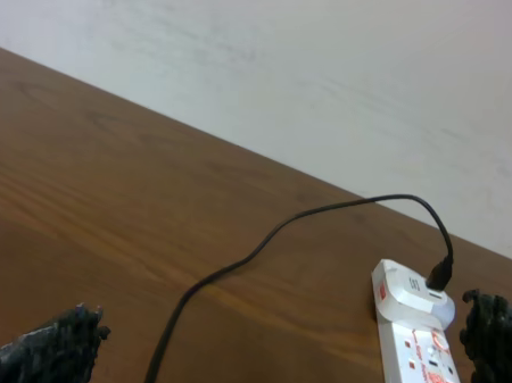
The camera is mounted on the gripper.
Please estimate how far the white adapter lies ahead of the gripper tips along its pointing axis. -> ~192 millimeters
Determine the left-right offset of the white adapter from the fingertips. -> right by 129 millimeters
